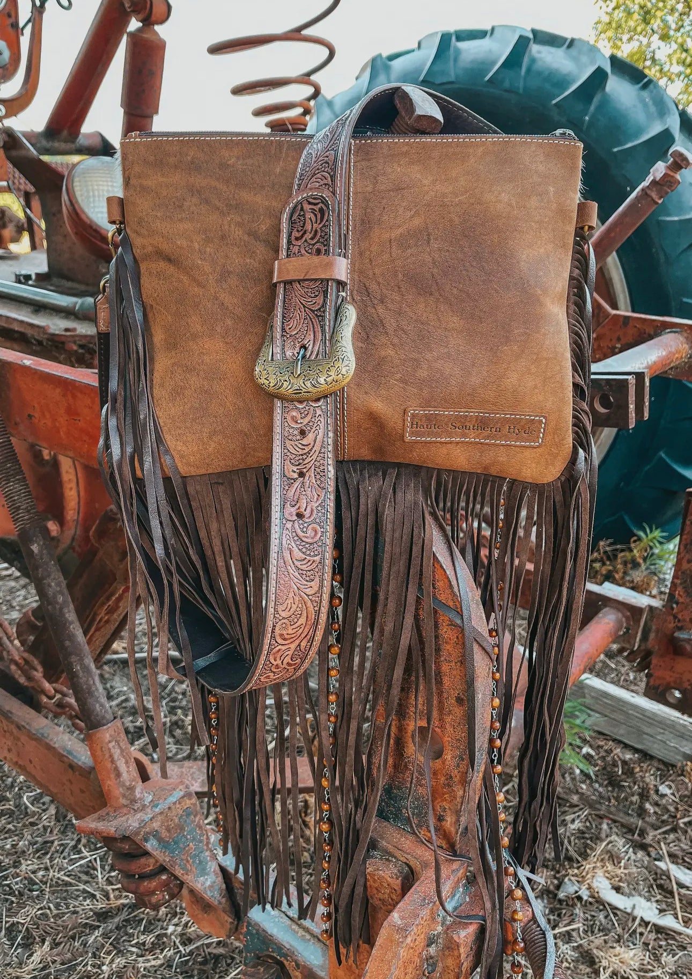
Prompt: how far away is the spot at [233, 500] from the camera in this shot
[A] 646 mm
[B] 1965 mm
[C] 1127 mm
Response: A

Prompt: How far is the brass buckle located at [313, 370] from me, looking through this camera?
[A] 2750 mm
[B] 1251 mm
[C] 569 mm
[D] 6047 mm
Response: C

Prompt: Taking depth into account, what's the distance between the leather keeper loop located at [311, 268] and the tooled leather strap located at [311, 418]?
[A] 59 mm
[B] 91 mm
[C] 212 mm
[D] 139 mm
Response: B

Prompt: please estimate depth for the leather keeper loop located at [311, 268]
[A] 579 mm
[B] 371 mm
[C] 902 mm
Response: A

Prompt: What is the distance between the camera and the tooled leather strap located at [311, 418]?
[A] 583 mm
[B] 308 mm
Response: A

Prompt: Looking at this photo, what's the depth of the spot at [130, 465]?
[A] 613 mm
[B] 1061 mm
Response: A

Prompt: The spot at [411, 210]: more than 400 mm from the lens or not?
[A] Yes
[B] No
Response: A

